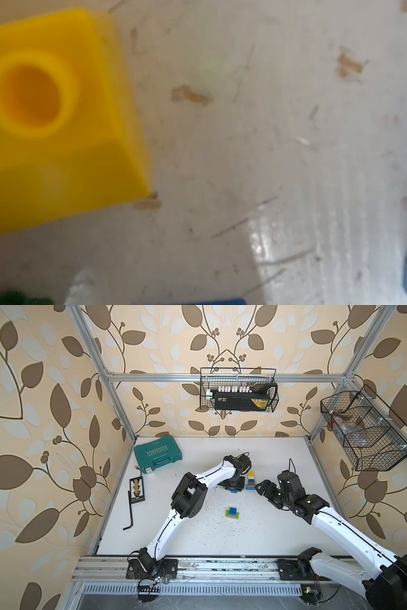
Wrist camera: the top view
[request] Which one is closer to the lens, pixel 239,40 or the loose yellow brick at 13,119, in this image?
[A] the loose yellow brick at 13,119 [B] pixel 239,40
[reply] [A] the loose yellow brick at 13,119
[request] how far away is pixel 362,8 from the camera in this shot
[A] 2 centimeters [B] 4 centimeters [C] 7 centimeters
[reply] [C] 7 centimeters
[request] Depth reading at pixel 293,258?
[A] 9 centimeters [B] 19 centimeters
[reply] [A] 9 centimeters
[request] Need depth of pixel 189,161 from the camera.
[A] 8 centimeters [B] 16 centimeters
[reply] [A] 8 centimeters
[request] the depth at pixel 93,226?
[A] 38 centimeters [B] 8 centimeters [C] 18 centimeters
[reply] [B] 8 centimeters
